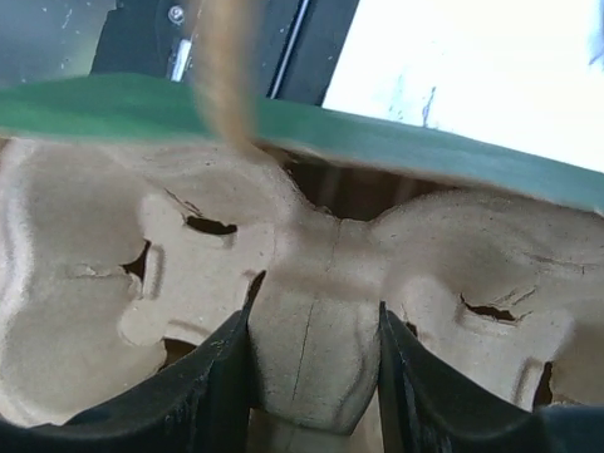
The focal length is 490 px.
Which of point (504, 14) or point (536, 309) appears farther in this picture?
point (504, 14)

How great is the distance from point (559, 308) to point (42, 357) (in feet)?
0.544

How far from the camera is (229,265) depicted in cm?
17.3

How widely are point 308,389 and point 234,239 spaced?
6.3cm

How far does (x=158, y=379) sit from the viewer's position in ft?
0.312

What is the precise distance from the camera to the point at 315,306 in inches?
5.26

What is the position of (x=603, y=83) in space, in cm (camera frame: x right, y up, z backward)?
(19.7, 9.4, -31.3)

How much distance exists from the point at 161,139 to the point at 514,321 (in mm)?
123

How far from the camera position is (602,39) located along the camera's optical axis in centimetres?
31.1

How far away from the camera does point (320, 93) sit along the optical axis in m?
0.342

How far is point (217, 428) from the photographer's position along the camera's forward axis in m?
0.094

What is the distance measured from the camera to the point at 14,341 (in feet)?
0.500

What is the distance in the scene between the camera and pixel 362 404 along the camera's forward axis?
0.423 feet

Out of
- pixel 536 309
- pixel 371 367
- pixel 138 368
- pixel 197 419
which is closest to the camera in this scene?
pixel 197 419

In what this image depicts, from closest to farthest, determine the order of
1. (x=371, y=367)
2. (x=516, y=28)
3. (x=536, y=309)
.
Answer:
(x=371, y=367) < (x=536, y=309) < (x=516, y=28)

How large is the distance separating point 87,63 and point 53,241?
0.801 feet

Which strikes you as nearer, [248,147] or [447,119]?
[248,147]

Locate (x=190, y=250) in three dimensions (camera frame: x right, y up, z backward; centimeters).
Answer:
(-3.9, -0.9, -17.6)

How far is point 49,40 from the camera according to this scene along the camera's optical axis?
36.3 centimetres

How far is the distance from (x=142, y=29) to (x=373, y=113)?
16.9cm

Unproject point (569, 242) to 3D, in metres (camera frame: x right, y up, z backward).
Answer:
(0.077, -0.005, -0.136)

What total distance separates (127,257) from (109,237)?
10mm

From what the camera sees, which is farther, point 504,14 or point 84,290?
point 504,14
